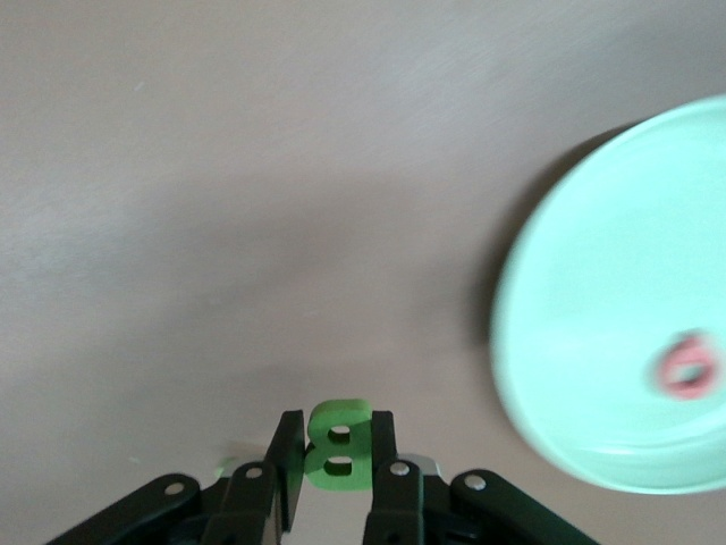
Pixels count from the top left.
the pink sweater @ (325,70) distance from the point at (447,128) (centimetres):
not in view
range to the pale mint green round plate @ (611,341) (centimetres):
23.3
